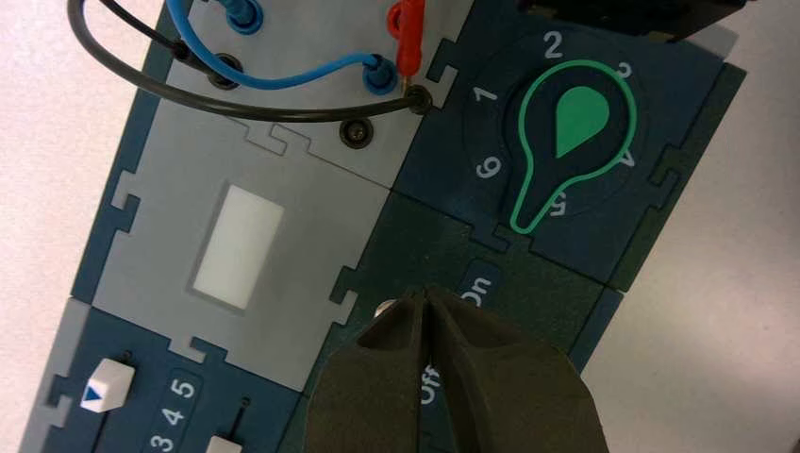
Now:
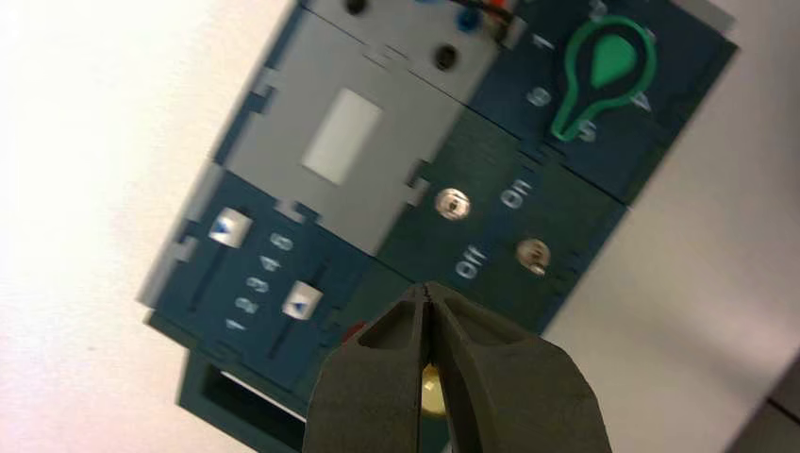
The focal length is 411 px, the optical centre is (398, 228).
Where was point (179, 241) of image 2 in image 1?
[50, 402]
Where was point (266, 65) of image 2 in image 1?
[124, 169]
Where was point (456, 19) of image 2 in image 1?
[361, 79]
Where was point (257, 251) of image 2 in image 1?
[155, 404]
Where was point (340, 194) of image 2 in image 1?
[248, 323]
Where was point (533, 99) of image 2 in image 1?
[484, 172]
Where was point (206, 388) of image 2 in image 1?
out of view
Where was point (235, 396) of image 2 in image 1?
out of view
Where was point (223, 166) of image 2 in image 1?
[90, 304]
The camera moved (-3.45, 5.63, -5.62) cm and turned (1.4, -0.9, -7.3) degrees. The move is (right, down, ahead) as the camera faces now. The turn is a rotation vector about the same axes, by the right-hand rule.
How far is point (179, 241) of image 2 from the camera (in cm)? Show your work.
In image 1: (50, 402)
Lens distortion: small
With the camera's turn undone = (50, 402) rotated by (-1.4, 0.9, 7.3) degrees = (38, 366)
Disparity in x = 38 - 179 = -141 px
Pixels from centre = 38 - 398 = -360 px
Depth = (focal length * move right - pixels from centre * move ahead) / disparity = (411 * (-3.45) - (-360) * (-5.62)) / (-141) = (-1417.95 - 2023.2) / (-141) = -3441.15 / (-141) = 24.4 cm
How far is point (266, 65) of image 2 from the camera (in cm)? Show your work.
In image 1: (124, 169)
Lens distortion: small
With the camera's turn undone = (124, 169) rotated by (-1.4, 0.9, 7.3) degrees = (143, 146)
Disparity in x = 143 - 266 = -123 px
Pixels from centre = 143 - 398 = -255 px
Depth = (focal length * move right - pixels from centre * move ahead) / disparity = (411 * (-3.45) - (-255) * (-5.62)) / (-123) = (-1417.95 - 1433.1) / (-123) = -2851.05 / (-123) = 23.2 cm
